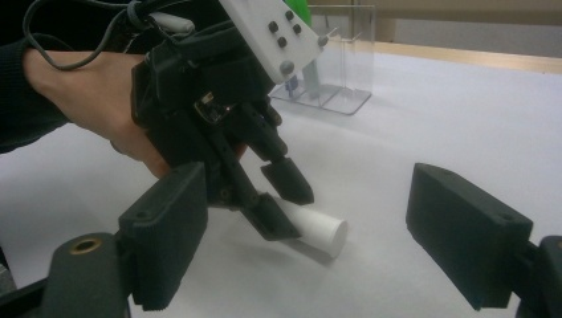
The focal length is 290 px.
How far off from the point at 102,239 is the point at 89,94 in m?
0.165

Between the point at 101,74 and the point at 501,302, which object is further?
the point at 101,74

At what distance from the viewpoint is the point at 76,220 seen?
0.272 meters

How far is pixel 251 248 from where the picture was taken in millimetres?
219

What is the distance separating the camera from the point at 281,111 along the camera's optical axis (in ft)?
1.188

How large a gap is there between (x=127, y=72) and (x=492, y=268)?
0.691 ft

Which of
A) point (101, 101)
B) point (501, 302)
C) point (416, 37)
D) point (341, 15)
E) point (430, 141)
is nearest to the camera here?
point (501, 302)

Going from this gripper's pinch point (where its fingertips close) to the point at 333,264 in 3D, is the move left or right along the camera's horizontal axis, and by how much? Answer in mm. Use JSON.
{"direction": "right", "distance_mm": 28}

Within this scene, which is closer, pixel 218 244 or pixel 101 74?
pixel 101 74

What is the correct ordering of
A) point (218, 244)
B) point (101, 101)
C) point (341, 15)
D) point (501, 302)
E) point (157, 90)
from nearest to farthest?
point (501, 302), point (157, 90), point (101, 101), point (218, 244), point (341, 15)

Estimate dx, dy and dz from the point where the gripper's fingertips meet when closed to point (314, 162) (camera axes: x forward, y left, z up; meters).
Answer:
(0.169, -0.024, 0.003)

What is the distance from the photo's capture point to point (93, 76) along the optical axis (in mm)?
192

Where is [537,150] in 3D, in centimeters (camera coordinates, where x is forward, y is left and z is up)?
(24.7, -22.2, 0.7)

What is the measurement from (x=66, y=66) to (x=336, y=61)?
23.0 cm

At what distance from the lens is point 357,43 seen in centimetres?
28.4

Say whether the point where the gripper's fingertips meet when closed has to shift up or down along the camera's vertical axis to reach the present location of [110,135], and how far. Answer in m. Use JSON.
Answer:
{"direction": "up", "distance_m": 0.022}

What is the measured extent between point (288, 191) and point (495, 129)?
21.6 centimetres

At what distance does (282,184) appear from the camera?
217mm

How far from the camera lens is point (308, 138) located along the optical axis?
31.3 cm

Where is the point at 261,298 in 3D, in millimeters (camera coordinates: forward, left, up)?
(188, 12, -92)

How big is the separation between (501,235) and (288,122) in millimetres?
287

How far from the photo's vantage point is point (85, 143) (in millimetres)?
381

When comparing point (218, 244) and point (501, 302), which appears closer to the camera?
point (501, 302)

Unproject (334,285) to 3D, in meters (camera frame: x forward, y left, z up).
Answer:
(0.187, -0.035, -0.082)

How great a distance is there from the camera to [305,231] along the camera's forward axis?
199 millimetres

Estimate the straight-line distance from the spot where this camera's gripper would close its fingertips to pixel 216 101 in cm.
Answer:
6.8

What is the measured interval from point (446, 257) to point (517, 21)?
1.664 m
